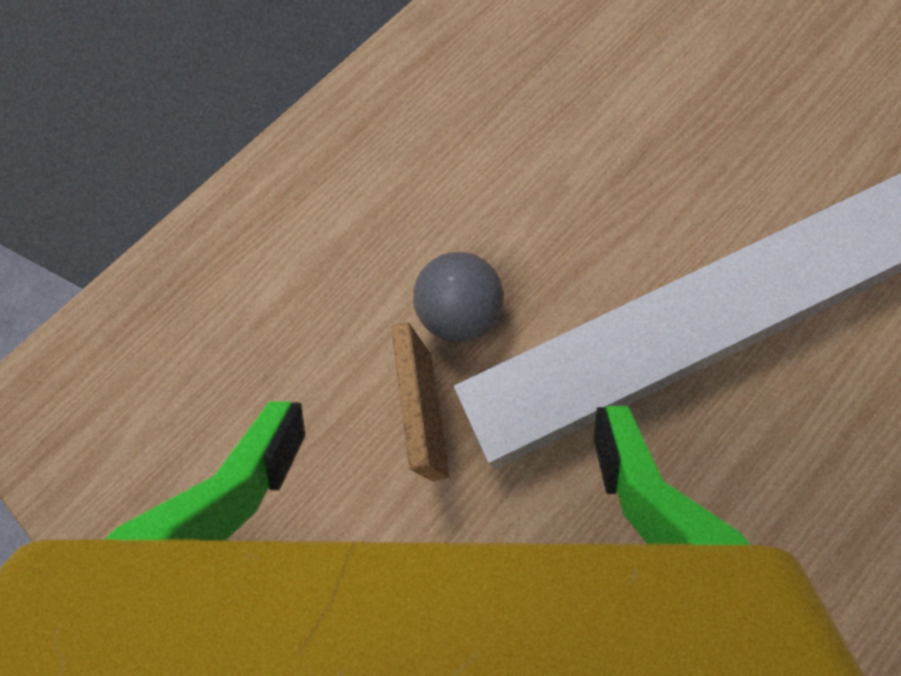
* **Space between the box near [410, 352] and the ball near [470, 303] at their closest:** 0.5 cm
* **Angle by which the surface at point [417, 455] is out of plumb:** 90 deg
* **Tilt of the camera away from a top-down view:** 21 deg
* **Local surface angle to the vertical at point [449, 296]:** 69 deg
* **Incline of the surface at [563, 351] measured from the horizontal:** 0 deg
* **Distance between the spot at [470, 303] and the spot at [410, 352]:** 3.3 cm
